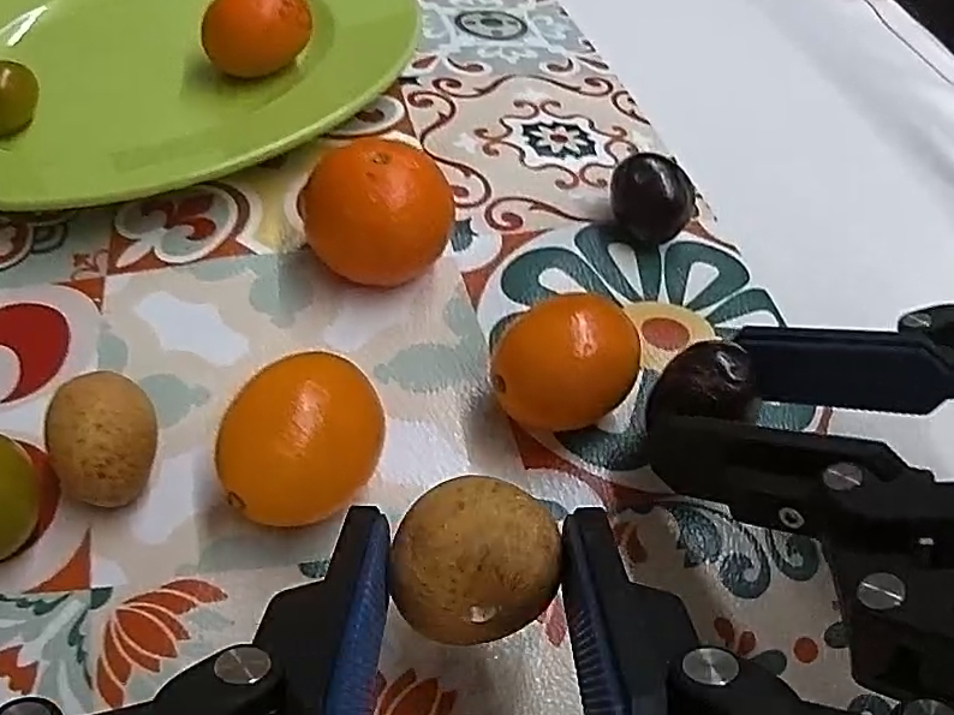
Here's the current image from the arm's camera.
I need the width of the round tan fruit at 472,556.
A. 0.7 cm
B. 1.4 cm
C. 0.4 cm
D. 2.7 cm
D
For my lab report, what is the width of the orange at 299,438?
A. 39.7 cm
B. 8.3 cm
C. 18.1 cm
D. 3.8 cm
D
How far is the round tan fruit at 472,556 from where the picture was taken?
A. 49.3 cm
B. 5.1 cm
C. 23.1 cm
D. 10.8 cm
D
